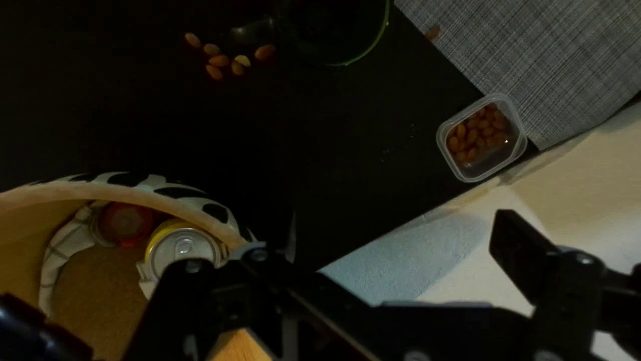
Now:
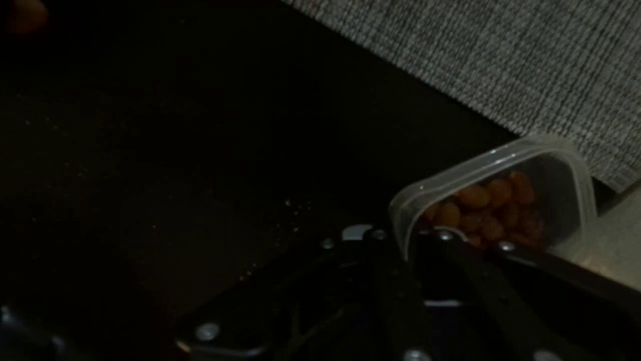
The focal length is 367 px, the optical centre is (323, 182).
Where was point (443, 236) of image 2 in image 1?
on the gripper
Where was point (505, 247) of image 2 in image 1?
on the gripper
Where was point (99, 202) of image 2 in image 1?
[343, 108]
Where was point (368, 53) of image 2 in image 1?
[461, 73]
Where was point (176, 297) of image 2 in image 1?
[355, 154]
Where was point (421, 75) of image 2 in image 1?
[478, 85]
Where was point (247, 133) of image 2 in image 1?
[407, 93]
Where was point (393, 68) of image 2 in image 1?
[468, 80]
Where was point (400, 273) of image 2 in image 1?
on the gripper
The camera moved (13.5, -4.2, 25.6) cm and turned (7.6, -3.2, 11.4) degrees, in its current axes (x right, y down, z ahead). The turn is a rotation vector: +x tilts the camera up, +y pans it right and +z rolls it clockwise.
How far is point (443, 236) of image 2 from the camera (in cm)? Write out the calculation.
In image 1: it moves with the camera, so can't triangulate
Depth ≈ 12.6 cm
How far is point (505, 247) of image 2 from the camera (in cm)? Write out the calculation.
In image 1: it moves with the camera, so can't triangulate
Depth ≈ 11.8 cm
